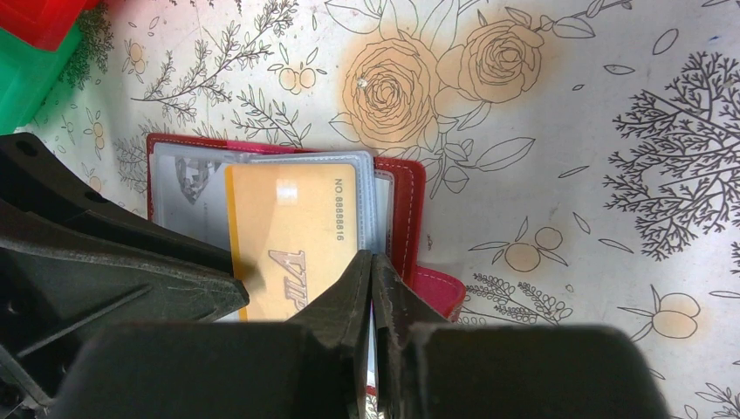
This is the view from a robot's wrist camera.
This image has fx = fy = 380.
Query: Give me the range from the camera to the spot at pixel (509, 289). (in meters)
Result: 0.136
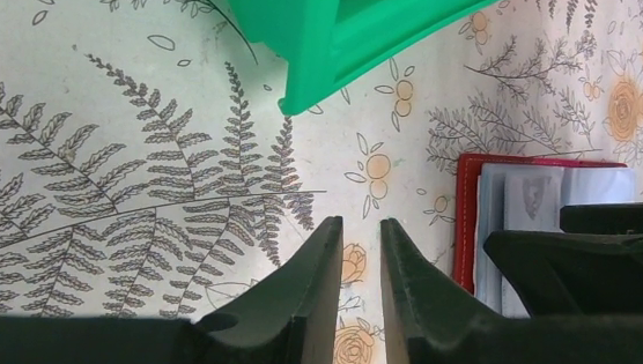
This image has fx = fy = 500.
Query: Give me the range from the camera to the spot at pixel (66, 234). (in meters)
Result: 0.158
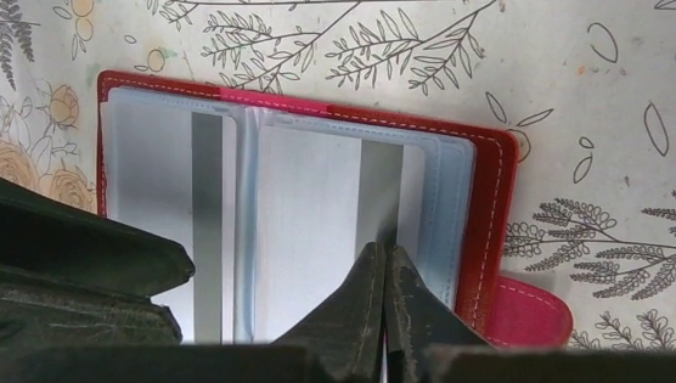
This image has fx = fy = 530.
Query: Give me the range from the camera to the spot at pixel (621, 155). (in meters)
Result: 0.124
